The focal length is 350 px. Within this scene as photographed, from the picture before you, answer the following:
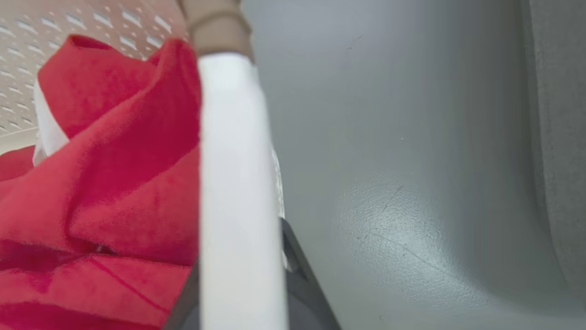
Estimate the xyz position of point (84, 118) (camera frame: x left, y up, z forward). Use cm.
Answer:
(8.5, 2.0, 13.5)

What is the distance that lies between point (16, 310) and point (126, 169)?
67mm

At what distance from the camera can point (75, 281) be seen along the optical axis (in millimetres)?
108

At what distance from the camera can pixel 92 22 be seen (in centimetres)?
17.9

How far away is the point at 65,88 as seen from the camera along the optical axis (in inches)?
5.33

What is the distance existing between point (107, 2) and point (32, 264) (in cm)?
13.0

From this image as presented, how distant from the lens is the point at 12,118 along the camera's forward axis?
0.220 m

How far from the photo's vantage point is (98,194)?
0.113 meters

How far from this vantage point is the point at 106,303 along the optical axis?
10.7cm

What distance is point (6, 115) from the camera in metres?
0.217

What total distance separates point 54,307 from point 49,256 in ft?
0.061

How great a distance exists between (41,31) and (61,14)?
0.019 meters

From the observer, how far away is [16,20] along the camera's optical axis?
173 millimetres

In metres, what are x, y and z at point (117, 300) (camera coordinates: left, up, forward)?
(0.058, -0.045, 0.107)

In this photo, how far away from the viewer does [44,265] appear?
11.5 centimetres

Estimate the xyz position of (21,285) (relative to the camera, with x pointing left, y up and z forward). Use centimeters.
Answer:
(9.8, -4.3, 10.9)
